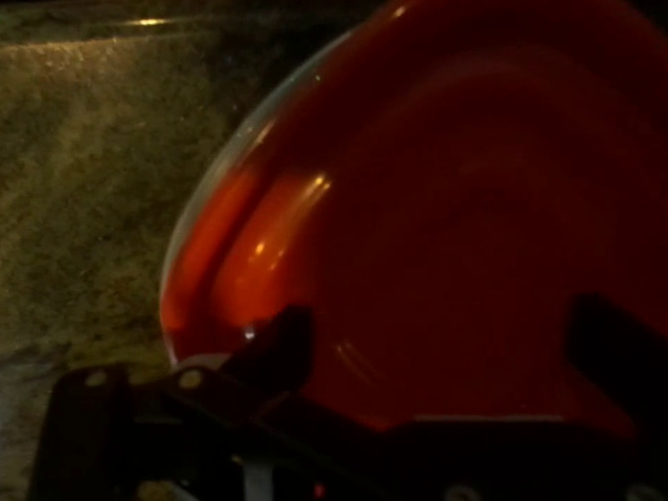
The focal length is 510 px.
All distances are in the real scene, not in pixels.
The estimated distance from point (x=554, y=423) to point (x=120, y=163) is 7 inches.
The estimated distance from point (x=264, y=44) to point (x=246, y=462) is 6 inches.
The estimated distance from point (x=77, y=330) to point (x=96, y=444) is 7 inches.
